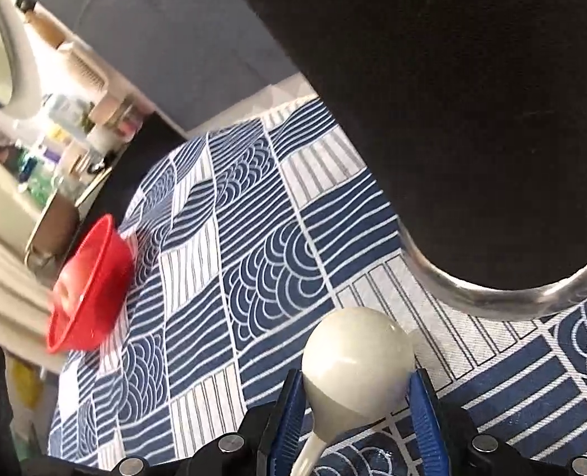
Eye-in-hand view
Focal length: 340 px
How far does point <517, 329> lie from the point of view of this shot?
Approximately 11.2 cm

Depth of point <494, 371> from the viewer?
Approximately 10.9 cm

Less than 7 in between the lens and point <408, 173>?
Yep

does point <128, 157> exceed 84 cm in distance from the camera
Nope

